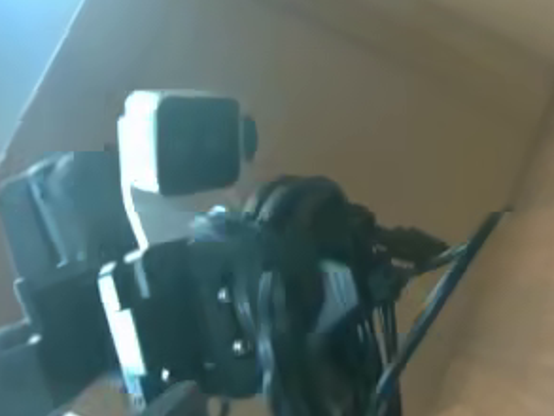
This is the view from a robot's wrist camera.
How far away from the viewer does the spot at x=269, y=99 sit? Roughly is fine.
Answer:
Approx. 96 cm
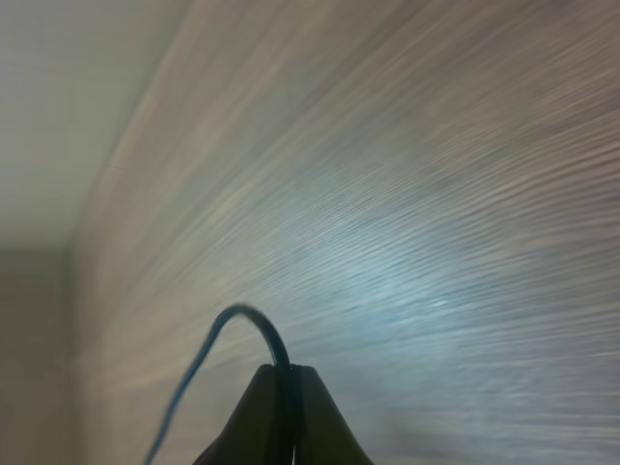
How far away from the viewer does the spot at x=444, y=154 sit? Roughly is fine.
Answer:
Approx. 22 cm
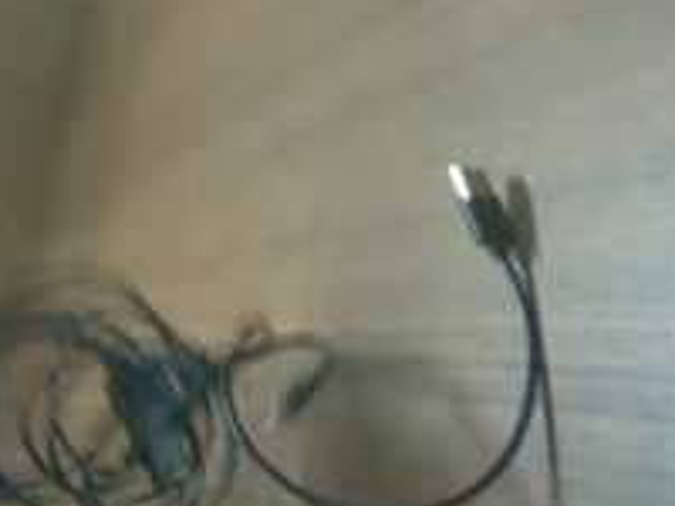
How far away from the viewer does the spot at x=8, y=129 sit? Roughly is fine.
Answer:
Approx. 107 cm
